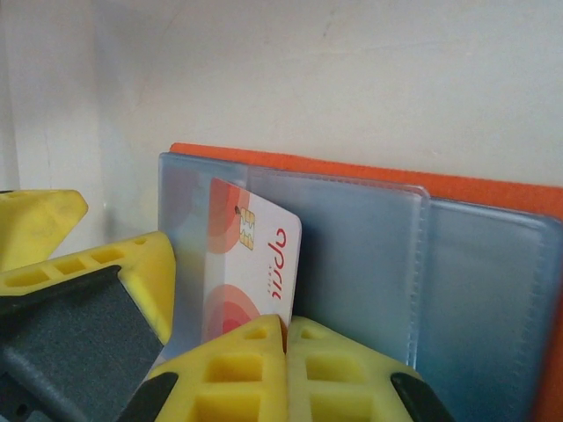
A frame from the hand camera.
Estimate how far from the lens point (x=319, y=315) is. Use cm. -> 9.4 cm.
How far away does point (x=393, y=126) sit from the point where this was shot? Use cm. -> 7.9 cm.
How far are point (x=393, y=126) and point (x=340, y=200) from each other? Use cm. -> 2.1 cm.
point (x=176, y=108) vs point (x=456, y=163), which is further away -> Point (x=176, y=108).
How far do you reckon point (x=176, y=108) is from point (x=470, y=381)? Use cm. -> 14.0 cm.
